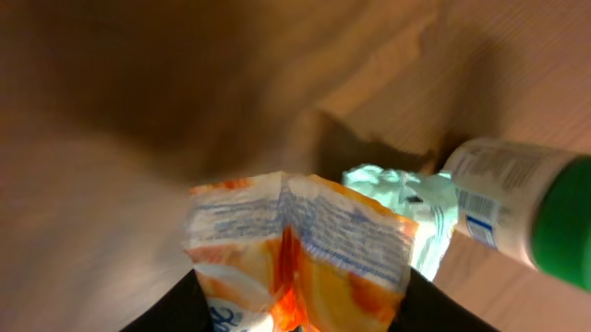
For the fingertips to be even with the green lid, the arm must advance 38 millimetres.
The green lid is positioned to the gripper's right.
